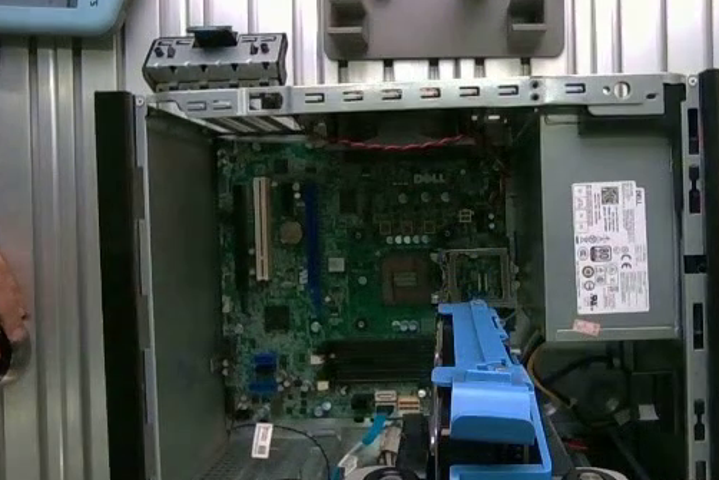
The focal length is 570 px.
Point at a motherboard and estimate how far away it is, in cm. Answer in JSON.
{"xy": [345, 242], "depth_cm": 47.5}
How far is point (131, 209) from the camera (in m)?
0.326
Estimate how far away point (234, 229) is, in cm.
47.4
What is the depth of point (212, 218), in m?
0.466
